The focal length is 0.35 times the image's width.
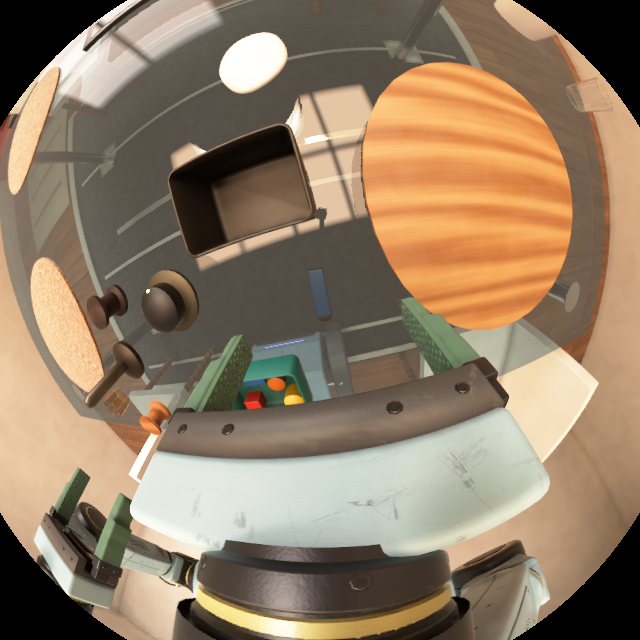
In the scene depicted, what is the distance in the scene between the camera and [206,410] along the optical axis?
0.09 metres

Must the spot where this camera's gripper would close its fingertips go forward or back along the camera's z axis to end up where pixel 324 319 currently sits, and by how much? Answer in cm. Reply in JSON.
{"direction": "forward", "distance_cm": 13.1}

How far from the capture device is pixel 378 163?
211mm

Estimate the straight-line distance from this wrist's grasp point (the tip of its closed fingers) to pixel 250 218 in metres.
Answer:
0.18

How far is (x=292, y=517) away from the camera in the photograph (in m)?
0.03

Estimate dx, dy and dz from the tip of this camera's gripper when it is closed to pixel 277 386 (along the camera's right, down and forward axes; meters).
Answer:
(-0.067, 0.096, 0.181)

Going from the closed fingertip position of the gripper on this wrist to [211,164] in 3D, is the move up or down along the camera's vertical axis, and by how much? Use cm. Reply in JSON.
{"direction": "up", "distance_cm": 15.7}

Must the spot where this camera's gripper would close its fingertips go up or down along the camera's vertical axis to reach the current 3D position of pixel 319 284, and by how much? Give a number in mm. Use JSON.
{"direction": "up", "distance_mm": 48}

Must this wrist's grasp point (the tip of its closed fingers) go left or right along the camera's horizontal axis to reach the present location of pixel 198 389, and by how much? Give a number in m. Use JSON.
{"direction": "left", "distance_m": 0.066}

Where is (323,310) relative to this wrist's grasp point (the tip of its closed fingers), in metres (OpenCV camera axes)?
(0.003, -0.018, 0.119)

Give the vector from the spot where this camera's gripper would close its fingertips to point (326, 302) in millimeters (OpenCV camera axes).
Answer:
(6, -27, 114)

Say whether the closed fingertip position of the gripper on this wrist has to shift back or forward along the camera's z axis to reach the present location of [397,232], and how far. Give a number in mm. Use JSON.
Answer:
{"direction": "forward", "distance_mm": 95}

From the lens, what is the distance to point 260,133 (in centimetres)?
13.4

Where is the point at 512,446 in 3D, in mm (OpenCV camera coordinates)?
(43, 28, 31)

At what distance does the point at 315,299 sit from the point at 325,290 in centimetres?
1.6

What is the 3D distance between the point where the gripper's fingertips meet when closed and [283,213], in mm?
163

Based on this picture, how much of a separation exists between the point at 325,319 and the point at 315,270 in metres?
0.07

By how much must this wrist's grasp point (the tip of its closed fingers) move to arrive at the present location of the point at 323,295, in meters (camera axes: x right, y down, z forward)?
(0.002, -0.035, 0.110)

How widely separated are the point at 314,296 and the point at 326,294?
1.4 centimetres

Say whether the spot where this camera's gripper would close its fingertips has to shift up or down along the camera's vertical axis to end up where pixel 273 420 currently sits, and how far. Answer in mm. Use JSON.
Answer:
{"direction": "down", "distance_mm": 23}
